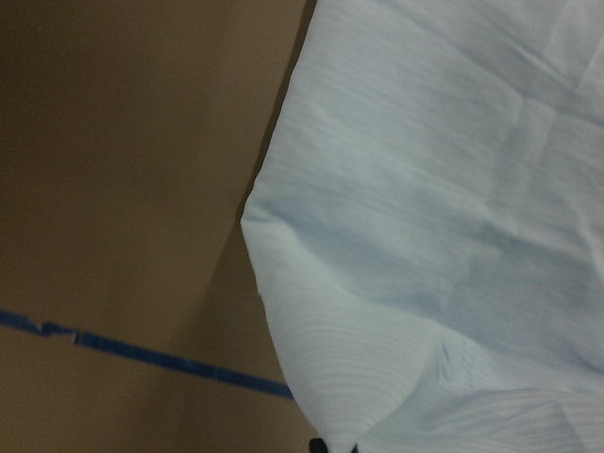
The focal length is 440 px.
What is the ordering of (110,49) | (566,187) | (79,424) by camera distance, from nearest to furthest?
(110,49) < (79,424) < (566,187)

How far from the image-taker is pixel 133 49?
11.48 inches

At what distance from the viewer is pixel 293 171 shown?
316 millimetres

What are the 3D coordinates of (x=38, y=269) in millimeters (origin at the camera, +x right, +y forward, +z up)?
(-181, 300, -28)

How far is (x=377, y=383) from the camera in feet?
0.635

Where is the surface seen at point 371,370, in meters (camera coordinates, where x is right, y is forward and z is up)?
(0.032, 0.202, -0.065)

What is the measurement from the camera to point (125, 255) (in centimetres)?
30.7

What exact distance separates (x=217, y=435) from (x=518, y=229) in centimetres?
28.2

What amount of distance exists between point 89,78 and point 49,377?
0.208 m

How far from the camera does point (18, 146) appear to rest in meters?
0.289

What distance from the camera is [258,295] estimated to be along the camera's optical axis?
0.324 m

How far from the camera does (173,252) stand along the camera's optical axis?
311mm

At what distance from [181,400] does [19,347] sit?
0.387 feet

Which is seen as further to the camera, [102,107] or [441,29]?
[441,29]

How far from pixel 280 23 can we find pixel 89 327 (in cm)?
25.1

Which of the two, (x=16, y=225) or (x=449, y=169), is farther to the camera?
(x=449, y=169)

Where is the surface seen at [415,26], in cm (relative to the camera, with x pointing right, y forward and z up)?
(8.2, 31.7, 14.6)

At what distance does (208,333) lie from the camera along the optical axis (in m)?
0.322

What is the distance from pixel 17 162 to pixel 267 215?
0.169 m

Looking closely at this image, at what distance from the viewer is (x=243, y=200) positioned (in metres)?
0.314

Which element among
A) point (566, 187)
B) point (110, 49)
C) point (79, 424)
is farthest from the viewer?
point (566, 187)

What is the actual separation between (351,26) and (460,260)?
7.55 inches

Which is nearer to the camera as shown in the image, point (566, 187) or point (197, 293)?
point (197, 293)
